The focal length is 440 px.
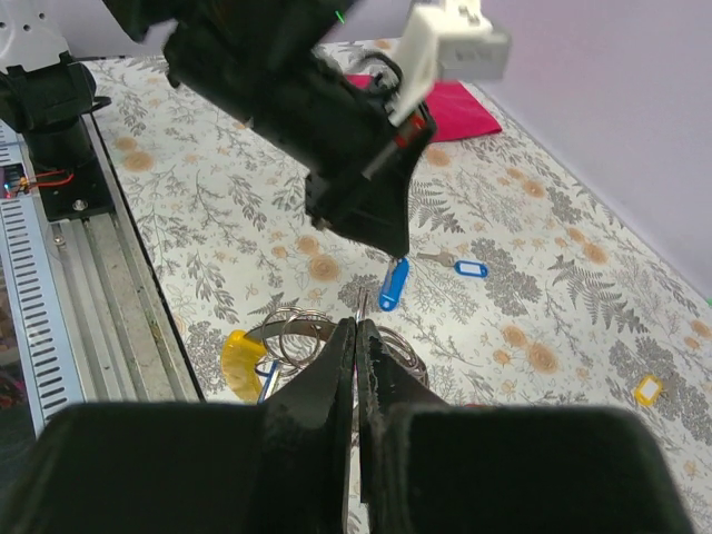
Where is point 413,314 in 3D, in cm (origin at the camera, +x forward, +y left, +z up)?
(52.6, -6.4, -5.1)

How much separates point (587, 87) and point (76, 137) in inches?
30.58

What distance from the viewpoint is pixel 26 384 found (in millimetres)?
388

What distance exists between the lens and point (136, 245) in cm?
50.0

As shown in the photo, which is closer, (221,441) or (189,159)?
(221,441)

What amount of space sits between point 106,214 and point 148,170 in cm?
8.8

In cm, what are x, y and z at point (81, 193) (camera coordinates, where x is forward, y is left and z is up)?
(51.4, 33.1, 9.4)

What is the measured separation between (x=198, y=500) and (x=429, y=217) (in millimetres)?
621

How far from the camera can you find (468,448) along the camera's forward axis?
3.2 cm

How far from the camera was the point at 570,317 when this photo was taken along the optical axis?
57.8cm

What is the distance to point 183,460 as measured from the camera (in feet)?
0.104

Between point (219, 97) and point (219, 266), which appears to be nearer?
point (219, 97)

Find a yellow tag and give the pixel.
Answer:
[239,356]

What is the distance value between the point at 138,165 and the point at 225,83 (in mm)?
409

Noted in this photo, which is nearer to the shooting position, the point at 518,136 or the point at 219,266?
the point at 219,266

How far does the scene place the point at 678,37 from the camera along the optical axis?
61.2 centimetres

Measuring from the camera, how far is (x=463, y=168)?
28.42 inches

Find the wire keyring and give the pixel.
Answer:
[292, 329]

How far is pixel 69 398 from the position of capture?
389 millimetres
